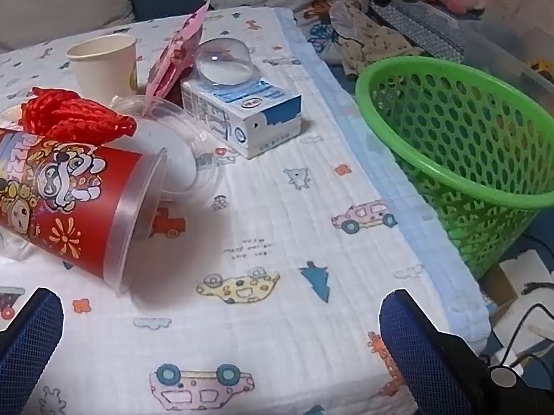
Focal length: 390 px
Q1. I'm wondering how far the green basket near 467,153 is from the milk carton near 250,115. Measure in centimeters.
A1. 36.2 centimeters

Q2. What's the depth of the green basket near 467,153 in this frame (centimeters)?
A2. 47.4 centimeters

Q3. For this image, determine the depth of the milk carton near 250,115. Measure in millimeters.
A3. 310 millimeters

